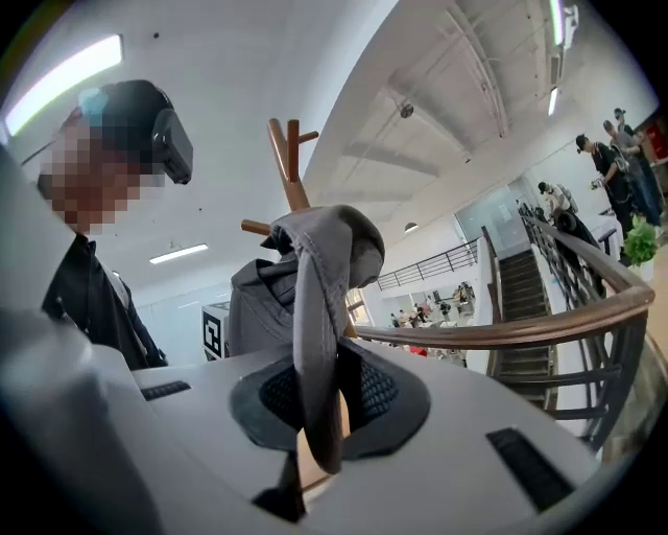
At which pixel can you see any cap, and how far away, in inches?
(x=314, y=304), 3.3 in
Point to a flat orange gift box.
I don't see any flat orange gift box in this image.
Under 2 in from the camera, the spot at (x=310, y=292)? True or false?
false
